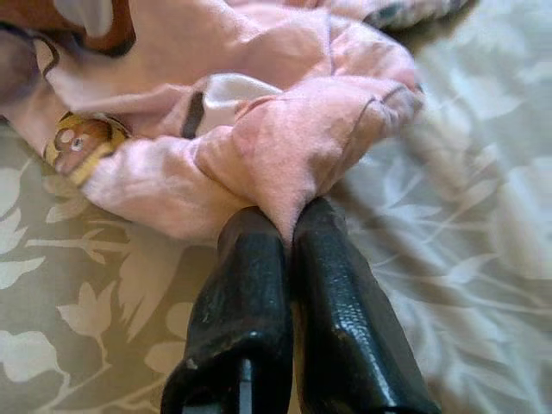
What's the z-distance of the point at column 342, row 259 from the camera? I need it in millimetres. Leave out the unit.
64
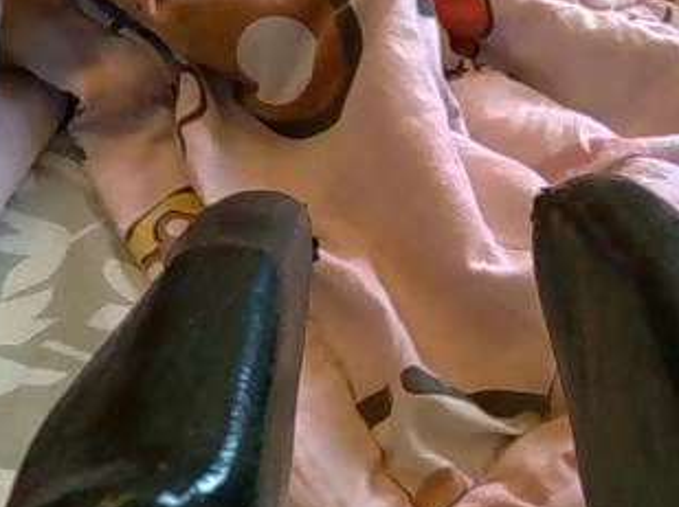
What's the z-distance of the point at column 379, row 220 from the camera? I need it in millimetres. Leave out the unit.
347
